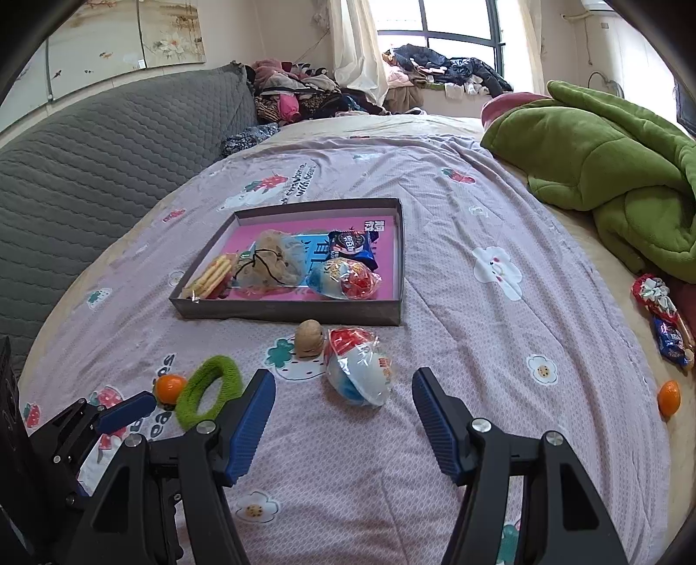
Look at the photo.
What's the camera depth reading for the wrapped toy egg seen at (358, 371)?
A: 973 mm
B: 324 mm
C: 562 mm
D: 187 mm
D
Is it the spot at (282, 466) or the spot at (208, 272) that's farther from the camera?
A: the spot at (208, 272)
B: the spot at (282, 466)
A
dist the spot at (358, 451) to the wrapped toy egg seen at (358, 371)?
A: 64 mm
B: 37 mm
A
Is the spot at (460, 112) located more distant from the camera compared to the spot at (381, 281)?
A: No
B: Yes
B
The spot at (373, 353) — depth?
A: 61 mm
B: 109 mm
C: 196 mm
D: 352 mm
C
